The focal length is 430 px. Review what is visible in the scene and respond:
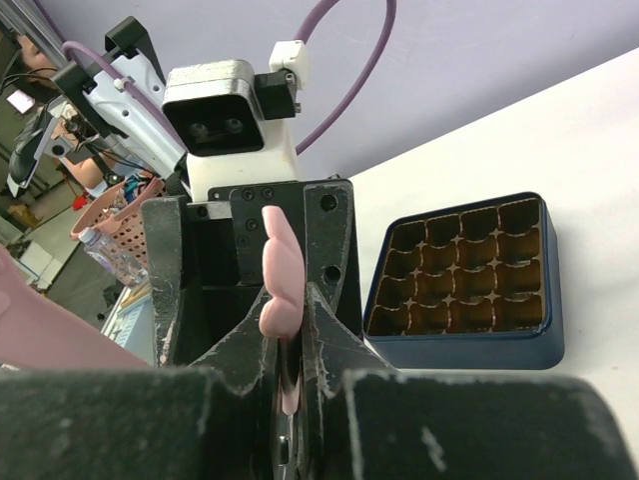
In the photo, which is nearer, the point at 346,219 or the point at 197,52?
the point at 346,219

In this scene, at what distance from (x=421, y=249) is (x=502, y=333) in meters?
0.161

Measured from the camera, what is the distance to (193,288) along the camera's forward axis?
208 millimetres

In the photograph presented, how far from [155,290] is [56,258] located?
15.792 ft

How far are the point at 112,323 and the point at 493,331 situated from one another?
0.811 m

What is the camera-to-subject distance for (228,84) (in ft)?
0.611

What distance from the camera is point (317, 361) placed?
0.263ft

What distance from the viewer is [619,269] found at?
0.429m

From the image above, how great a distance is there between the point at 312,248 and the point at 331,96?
627 mm

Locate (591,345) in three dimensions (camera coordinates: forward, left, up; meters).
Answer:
(0.393, -0.241, -0.094)

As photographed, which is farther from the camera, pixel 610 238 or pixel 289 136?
pixel 610 238

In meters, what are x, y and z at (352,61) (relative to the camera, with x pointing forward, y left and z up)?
(0.722, -0.055, 0.297)

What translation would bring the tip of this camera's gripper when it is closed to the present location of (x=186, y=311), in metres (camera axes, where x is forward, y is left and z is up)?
(0.046, 0.052, -0.016)

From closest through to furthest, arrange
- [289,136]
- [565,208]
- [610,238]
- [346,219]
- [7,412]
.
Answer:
[7,412], [346,219], [289,136], [610,238], [565,208]

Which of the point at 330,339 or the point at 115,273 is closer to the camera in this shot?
the point at 330,339

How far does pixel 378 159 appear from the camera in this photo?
84.3 centimetres

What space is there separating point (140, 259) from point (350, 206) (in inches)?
34.12

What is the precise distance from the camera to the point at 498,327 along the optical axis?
40.4 centimetres

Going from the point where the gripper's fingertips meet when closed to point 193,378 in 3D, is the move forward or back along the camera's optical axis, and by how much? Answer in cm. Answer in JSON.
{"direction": "back", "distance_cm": 11.6}

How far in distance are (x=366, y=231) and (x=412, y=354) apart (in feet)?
0.901

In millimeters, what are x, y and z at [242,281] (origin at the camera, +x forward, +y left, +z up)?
(217, 39, -21)

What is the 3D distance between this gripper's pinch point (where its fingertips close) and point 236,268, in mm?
78

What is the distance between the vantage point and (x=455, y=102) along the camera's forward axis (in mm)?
755

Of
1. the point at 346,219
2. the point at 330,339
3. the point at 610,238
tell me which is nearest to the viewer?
the point at 330,339

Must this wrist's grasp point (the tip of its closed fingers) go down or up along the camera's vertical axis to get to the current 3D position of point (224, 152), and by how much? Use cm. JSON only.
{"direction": "up", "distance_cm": 6.2}

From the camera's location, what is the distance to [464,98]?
75.1 cm

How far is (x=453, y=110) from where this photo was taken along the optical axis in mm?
766
